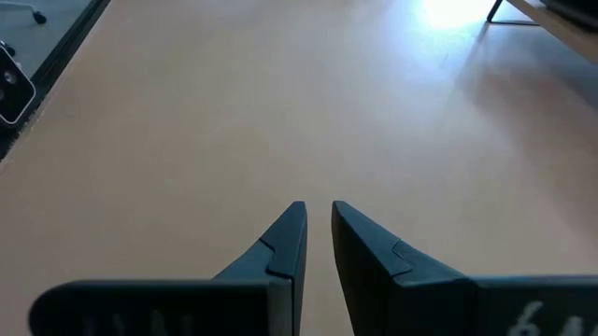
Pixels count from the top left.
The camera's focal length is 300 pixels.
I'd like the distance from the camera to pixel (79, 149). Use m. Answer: I'd estimate 0.223m.
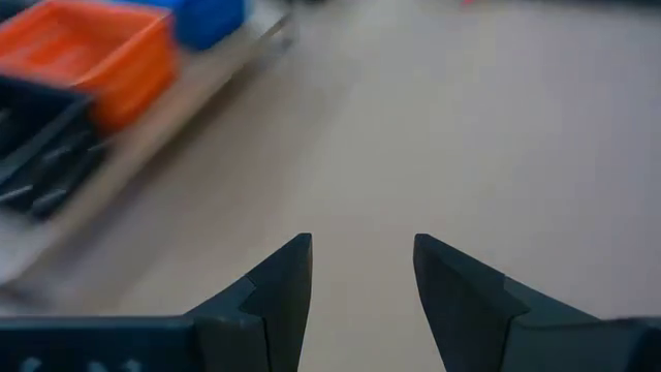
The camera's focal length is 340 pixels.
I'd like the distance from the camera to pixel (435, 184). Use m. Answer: I'd estimate 0.336m.
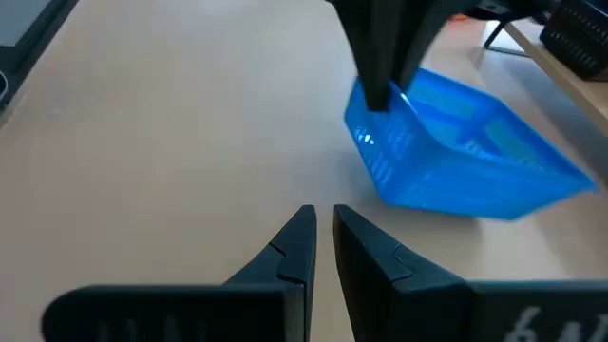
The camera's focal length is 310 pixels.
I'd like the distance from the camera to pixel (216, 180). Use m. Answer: I'd estimate 0.221m.
